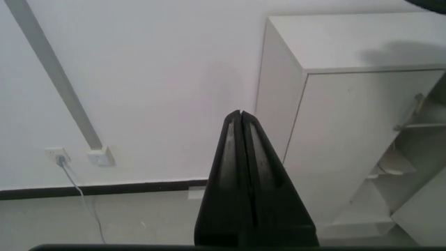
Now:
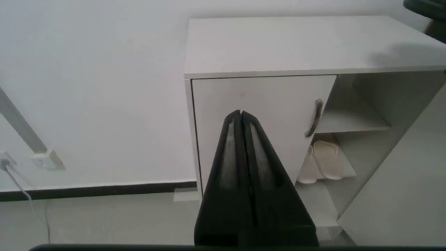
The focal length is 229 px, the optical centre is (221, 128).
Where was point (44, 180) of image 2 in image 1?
[94, 176]
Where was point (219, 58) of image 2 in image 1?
[328, 54]
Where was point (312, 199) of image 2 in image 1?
[361, 194]
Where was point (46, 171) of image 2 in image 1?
[98, 167]
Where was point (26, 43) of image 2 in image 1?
[104, 42]
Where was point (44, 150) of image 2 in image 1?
[100, 147]
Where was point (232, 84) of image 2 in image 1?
[345, 79]
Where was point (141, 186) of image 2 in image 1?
[187, 182]
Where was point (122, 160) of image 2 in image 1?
[172, 157]
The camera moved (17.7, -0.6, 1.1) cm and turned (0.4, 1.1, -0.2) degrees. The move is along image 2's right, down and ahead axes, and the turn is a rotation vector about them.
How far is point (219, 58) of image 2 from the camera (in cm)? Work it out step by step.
Match in image 1: (328, 54)
Lens distortion: small
With the camera's turn undone = (328, 54) rotated by (-0.4, -1.1, 0.2) degrees = (323, 57)
Disparity in x = 323 - 219 = 104 px
Pixels from centre = 323 - 221 = 102 px
Depth = (focal length × move right - pixels from centre × move ahead) / disparity = (229 × 17.7 - 102 × 1.1) / 104 = (4053.3 - 112.2) / 104 = 3941.1 / 104 = 37.9 cm
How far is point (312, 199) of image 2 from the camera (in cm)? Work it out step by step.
Match in image 1: (361, 194)
Lens distortion: small
With the camera's turn undone = (361, 194) rotated by (-0.4, -1.1, 0.2) degrees = (355, 195)
Disparity in x = 355 - 312 = 43 px
Pixels from centre = 355 - 221 = 134 px
Depth = (focal length × move right - pixels from centre × move ahead) / disparity = (229 × 17.7 - 134 × 1.1) / 43 = (4053.3 - 147.4) / 43 = 3905.9 / 43 = 90.8 cm
